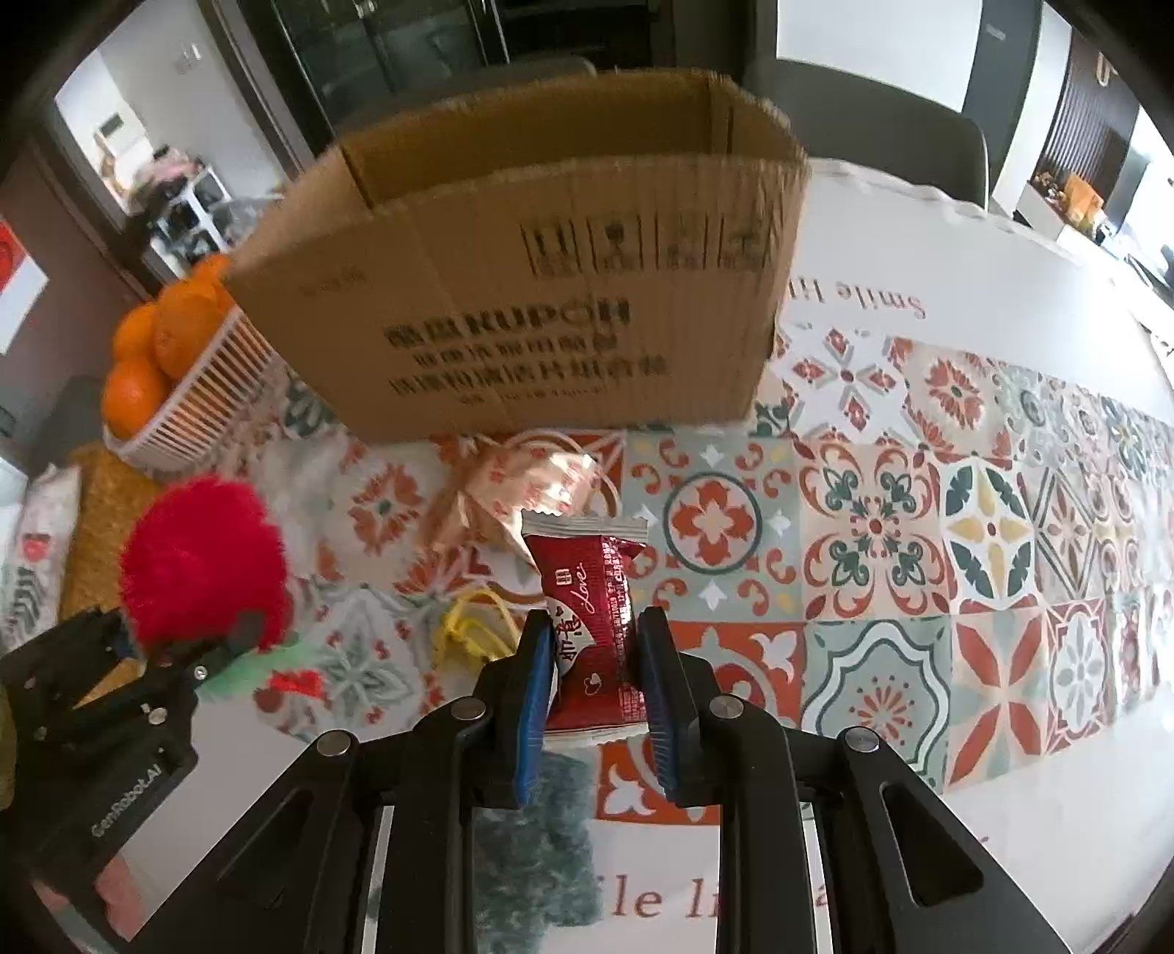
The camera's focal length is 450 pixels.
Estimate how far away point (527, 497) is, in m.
0.21
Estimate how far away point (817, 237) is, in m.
0.30
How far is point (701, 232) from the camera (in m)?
0.12
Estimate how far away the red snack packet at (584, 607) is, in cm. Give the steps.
Real size: about 5.8 cm
Endpoints: (584, 516), (584, 729)
Size in the image = 729 - 516 = 213 px
Distance = focal length * real size / size in the image = 450 * 5.8 / 213 = 12.3 cm
